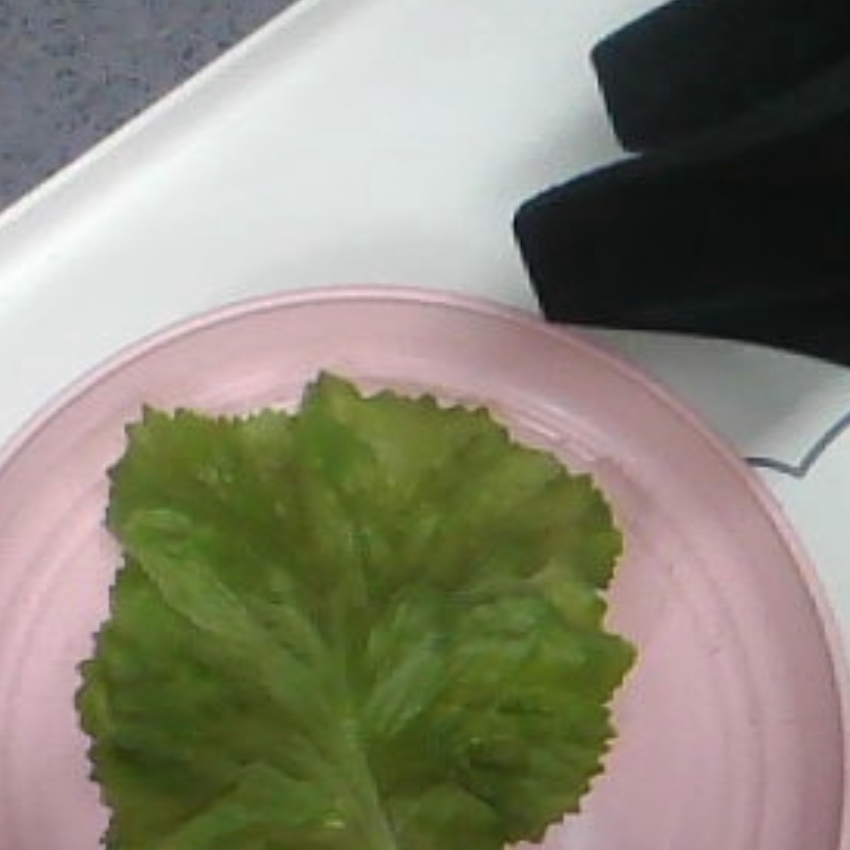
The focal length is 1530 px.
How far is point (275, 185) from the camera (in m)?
0.379
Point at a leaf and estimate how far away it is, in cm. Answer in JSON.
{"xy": [353, 674], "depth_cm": 32.6}
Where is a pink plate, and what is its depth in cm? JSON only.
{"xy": [727, 789], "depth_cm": 33.6}
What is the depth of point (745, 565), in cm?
35.0
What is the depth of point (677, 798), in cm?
33.6
